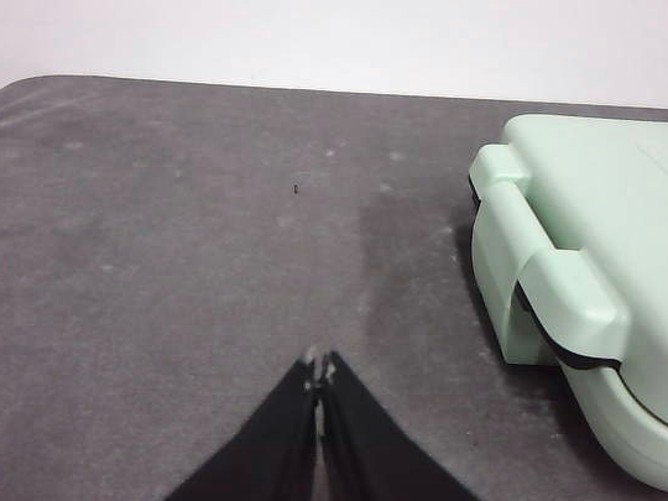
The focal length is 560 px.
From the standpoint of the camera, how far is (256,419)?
90 mm

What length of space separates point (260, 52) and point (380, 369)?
500 millimetres

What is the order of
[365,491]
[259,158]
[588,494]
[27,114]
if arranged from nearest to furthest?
[365,491]
[588,494]
[259,158]
[27,114]

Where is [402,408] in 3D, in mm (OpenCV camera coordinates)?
(33, 77, 275)

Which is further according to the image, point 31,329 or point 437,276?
point 437,276

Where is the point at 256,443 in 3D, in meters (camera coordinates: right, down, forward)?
(-0.011, 0.028, 0.083)

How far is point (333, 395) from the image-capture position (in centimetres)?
9.9

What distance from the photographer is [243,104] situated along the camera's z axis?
2.093ft

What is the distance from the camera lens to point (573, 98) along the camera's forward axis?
0.718 metres

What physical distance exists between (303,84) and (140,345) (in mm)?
482

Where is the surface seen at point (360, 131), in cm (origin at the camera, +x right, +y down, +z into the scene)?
(2.8, -12.4, 58.5)

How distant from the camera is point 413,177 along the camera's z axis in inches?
19.60

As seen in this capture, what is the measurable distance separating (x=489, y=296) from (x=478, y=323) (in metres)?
0.023

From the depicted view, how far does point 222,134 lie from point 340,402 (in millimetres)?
496

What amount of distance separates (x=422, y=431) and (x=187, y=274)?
0.176 metres

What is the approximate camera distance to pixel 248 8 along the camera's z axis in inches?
25.56

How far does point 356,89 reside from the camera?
0.704 m

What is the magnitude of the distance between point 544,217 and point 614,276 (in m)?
0.072

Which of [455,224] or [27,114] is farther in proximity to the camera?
[27,114]

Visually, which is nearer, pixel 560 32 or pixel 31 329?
pixel 31 329

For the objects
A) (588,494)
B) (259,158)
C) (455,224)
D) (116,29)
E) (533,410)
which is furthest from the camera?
(116,29)

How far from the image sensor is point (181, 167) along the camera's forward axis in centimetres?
48.6

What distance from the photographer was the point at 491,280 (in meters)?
0.310
